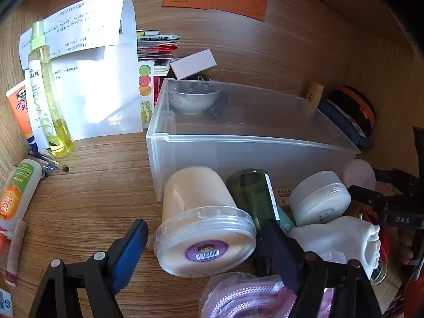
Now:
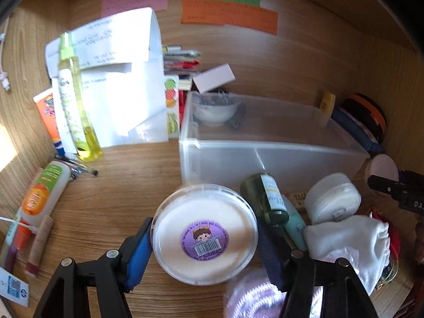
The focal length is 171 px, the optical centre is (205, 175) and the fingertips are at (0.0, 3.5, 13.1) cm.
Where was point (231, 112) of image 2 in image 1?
[210, 100]
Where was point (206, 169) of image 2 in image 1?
[179, 165]
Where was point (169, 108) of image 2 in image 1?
[143, 96]
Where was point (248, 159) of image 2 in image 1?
[227, 153]
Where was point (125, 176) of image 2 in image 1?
[96, 172]
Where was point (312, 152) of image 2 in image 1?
[299, 147]
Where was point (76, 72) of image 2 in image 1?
[47, 61]
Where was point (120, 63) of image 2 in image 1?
[90, 50]
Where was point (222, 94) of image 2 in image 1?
[202, 82]
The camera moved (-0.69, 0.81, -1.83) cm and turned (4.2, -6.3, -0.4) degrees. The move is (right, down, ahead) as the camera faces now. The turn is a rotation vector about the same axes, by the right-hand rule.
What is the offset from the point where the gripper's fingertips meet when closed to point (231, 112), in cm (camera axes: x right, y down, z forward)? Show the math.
Match in image 1: (210, 100)
Lens distortion: small
With the camera's turn undone = (210, 100) rotated by (-4.2, 6.3, 0.4) degrees = (229, 114)
Disparity in x = 229 - 231 = -2 px, too small to triangulate
Depth by eye ~ 28.9 cm
Right of the camera ~ 4.6 cm
Down from the camera ~ -11.2 cm
From the fingertips = (right, down, depth) - fingertips = (4.6, -11.2, 28.9) - (0.0, 3.5, 13.1) = (4.6, -14.7, 15.8) cm
Between the fingers? no
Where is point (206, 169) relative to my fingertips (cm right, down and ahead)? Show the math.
Match in image 1: (179, 165)
Lens distortion: small
With the camera's turn undone = (179, 165) rotated by (-4.2, 6.3, 0.4) degrees = (198, 177)
Disparity in x = 198 - 206 = -8 px, too small to triangulate
Depth by eye ~ 16.3 cm
Right of the camera = (x - centre x) * depth / focal length = (206 - 205) * 16.3 / 171 = 0.1 cm
Down from the camera = (y - centre y) * depth / focal length = (169 - 175) * 16.3 / 171 = -0.6 cm
From the fingertips = (right, down, depth) - fingertips = (0.1, -0.6, 16.3) - (0.0, 3.5, 13.1) = (0.1, -4.1, 3.2) cm
Between the fingers? no
